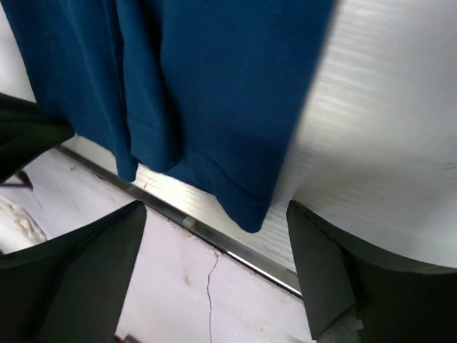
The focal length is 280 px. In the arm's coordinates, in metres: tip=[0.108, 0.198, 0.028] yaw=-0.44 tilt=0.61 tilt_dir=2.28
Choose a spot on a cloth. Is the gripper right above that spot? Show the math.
Cloth: at (189, 87)
Where the gripper would land: (228, 195)
Offset right in the image ≈ -0.023 m
Offset up in the image ≈ 0.056 m
Image right, in the arm's axes = (cos(yaw), sin(yaw)) = (cos(-0.44), sin(-0.44)) = (0.905, -0.426)
Image up, in the arm's axes = (-sin(yaw), cos(yaw)) = (0.426, 0.905)
Move = offset right × image right + offset up × image up = -0.023 × (0.905, -0.426) + 0.056 × (0.426, 0.905) = (0.003, 0.060) m
New position = tip + move = (0.108, 0.198) + (0.003, 0.060) = (0.111, 0.258) m
Length of the move = √(0.003² + 0.060²) = 0.060 m
Lined up (within 0.02 m)? 0.060 ≥ 0.02, so no
